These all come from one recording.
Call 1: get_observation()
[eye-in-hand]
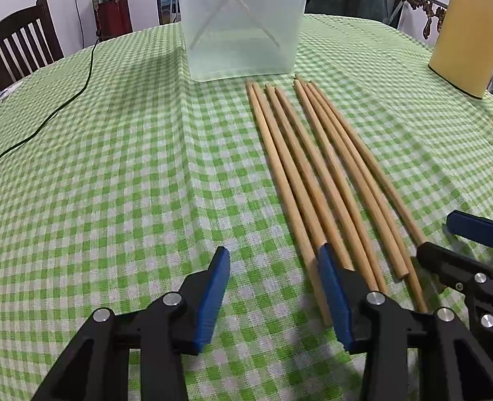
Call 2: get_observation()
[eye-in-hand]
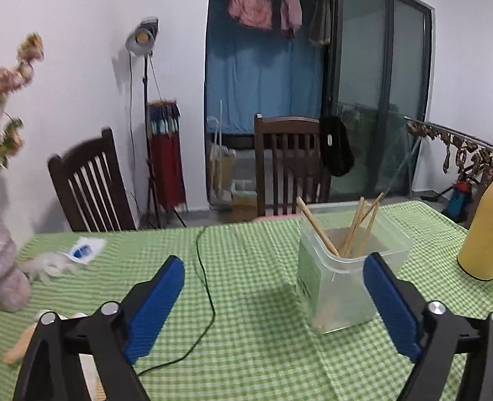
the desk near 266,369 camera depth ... 31 centimeters
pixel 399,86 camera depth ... 200 centimeters
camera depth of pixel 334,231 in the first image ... 14 centimeters
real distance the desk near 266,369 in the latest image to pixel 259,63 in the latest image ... 313 centimeters
